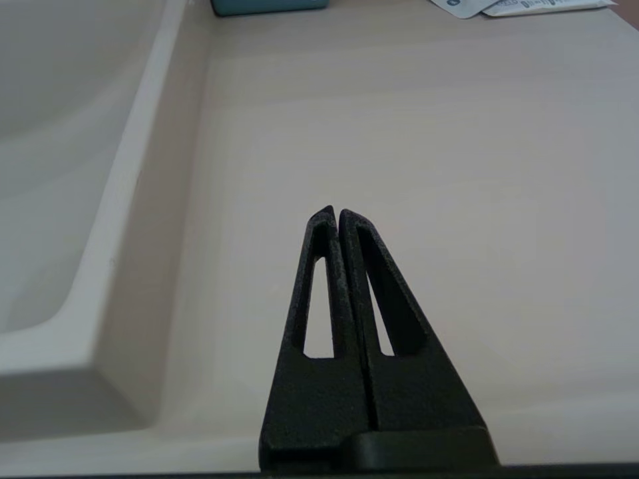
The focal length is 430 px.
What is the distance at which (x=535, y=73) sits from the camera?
346 millimetres

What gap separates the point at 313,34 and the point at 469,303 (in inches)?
12.03

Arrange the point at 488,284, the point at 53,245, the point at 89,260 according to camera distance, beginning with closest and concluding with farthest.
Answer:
the point at 89,260
the point at 488,284
the point at 53,245

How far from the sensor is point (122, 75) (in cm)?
37.5

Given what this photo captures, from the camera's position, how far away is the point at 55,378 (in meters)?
0.146

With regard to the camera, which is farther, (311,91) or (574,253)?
(311,91)

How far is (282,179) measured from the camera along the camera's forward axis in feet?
0.922

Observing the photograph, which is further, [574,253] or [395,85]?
[395,85]

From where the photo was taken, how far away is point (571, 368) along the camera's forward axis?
19.4cm

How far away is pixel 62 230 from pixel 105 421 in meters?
0.177

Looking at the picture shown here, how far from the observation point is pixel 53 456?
181 millimetres

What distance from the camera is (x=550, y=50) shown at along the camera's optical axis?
0.367 m

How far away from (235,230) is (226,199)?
2.8cm

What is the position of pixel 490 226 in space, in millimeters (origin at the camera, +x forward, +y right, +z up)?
(249, 99, 8)

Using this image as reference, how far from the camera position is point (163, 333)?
0.207 meters

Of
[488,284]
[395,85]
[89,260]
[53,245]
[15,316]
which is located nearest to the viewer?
[89,260]

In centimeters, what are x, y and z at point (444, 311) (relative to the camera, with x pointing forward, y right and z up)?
(21.6, 6.2, -3.6)

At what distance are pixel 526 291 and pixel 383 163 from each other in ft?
0.394

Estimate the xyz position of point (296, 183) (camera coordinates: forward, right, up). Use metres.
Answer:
(0.278, -0.015, 0.036)

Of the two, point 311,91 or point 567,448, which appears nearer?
point 567,448

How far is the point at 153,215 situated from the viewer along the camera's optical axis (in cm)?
21.4

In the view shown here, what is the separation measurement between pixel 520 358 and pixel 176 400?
0.521 feet

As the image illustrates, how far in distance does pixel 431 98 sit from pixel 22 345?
302 mm
